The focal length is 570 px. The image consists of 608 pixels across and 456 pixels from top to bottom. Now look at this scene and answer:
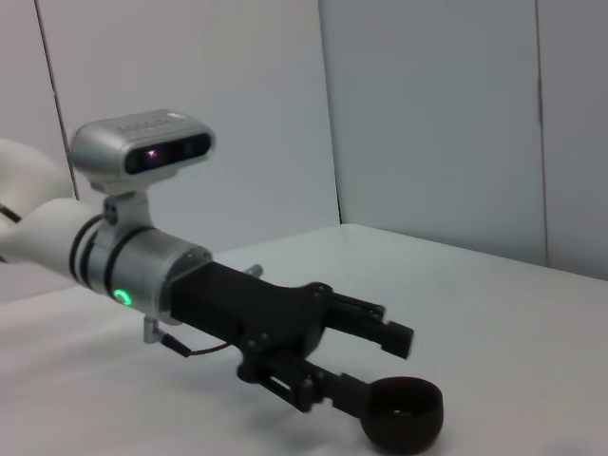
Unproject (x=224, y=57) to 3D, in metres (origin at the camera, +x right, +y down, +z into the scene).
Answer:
(-0.127, -0.254, 0.854)

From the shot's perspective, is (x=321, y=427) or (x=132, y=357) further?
(x=132, y=357)

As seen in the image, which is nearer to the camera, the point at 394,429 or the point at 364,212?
the point at 394,429

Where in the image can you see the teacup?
(404, 416)

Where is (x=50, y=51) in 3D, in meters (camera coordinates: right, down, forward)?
(-0.331, -0.227, 0.742)

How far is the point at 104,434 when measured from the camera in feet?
1.321

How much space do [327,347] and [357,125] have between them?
48.7cm

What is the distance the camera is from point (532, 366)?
43.1cm

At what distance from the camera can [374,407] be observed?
367 millimetres

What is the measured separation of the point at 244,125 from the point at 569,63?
47.4cm

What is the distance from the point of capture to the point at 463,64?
69.8 cm

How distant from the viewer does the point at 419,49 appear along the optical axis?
75.5cm

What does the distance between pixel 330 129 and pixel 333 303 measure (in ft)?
2.079

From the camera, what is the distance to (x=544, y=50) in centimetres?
60.2

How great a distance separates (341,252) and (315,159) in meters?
0.208

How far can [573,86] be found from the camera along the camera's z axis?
58.5cm

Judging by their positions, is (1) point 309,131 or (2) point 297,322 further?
(1) point 309,131

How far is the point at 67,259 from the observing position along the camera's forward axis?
387mm
